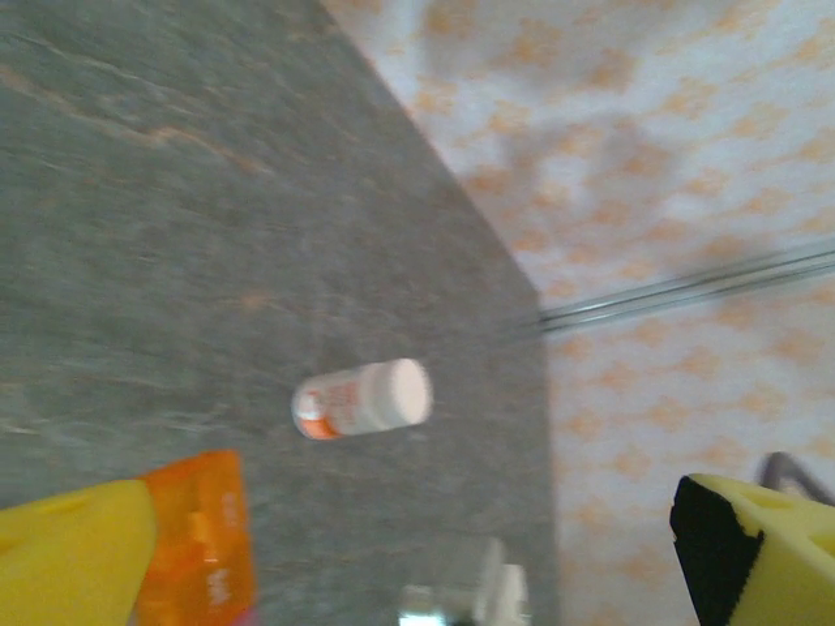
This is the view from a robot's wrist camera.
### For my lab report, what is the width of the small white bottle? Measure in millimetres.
about 39mm

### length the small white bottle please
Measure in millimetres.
about 94mm

